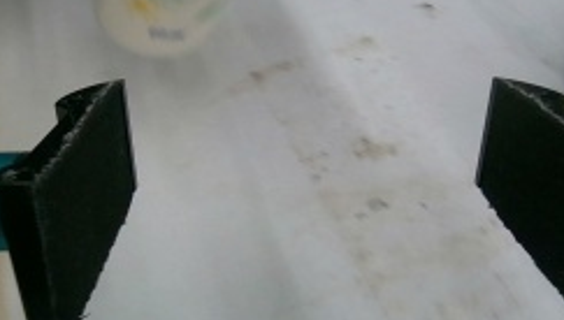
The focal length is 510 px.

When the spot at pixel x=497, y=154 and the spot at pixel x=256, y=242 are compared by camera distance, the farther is the spot at pixel x=256, y=242.
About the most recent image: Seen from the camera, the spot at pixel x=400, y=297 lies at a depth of 20.7 cm.
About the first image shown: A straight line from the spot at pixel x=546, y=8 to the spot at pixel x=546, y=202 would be 26.5 cm long.
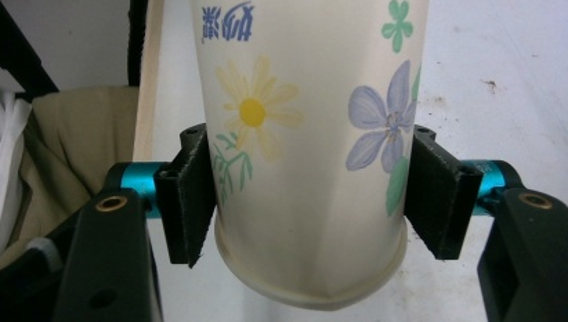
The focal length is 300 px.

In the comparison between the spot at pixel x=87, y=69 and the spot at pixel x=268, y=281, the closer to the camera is the spot at pixel x=268, y=281.
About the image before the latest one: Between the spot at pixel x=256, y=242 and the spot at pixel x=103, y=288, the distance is 6.6 cm.
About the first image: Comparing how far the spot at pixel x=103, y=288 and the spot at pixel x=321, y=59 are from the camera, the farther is the spot at pixel x=321, y=59.
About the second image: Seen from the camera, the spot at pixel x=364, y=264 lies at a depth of 8.6 cm.
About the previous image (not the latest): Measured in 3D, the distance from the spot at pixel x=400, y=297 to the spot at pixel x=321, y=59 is 13.8 cm.
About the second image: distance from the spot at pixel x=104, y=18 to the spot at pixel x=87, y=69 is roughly 25.8 cm
